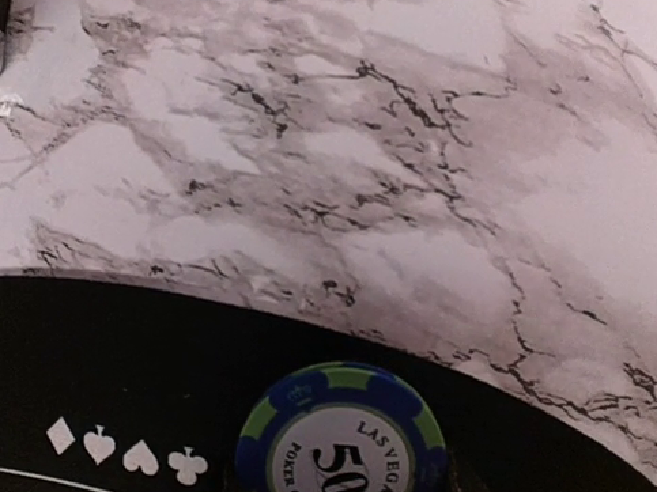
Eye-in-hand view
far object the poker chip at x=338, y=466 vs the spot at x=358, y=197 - the spot at x=358, y=197
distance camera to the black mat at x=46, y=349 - 10.0 cm
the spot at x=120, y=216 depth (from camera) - 11.0 cm
